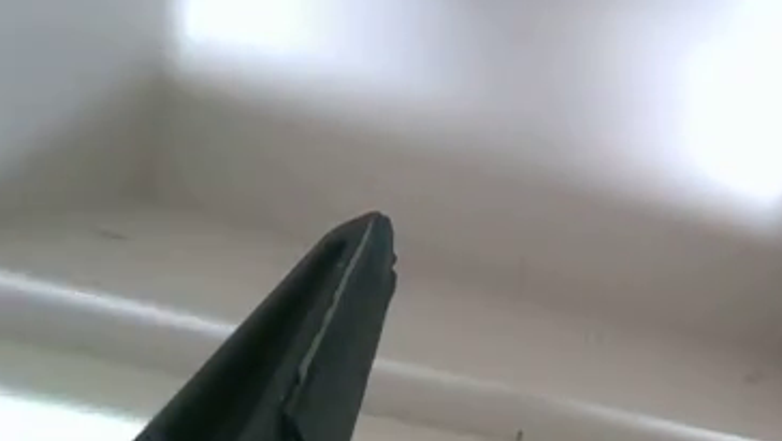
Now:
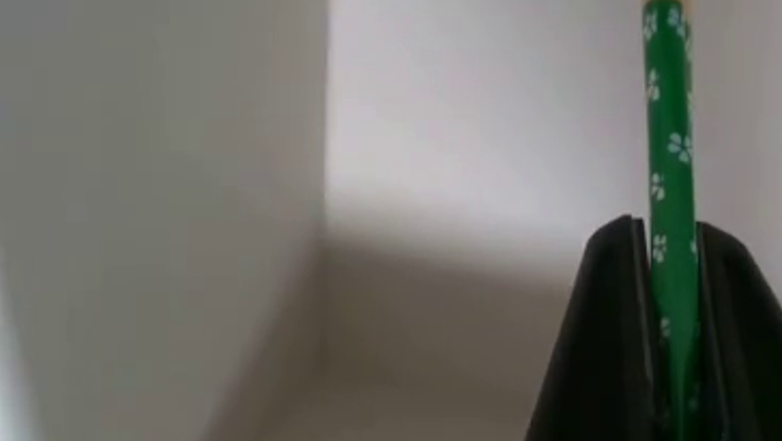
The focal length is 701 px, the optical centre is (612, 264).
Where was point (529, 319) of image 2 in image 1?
[338, 162]
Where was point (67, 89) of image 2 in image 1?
out of view
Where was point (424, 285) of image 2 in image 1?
[249, 128]
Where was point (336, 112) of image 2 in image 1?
out of view
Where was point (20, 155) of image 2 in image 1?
out of view
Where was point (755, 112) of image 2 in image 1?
[517, 7]
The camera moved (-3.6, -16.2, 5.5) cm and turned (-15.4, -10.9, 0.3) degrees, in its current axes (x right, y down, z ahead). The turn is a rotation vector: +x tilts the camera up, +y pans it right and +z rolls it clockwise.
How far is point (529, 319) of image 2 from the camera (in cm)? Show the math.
Match in image 1: (338, 162)
Lens distortion: small
Without the rotation = (338, 162) rotated by (15.4, 10.9, -0.3) degrees = (468, -31)
Disparity in y = -31 - 319 = -350 px
Pixels from centre = -31 - 264 = -295 px
Depth = (focal length * move down - pixels from centre * move ahead) / disparity = (701 * (-16.2) - (-295) * 5.5) / (-350) = (-11356.2 - (-1622.5)) / (-350) = -9733.7 / (-350) = 27.8 cm
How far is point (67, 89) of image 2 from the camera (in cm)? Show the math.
Match in image 1: out of view, so can't triangulate
Depth ≈ 13.8 cm
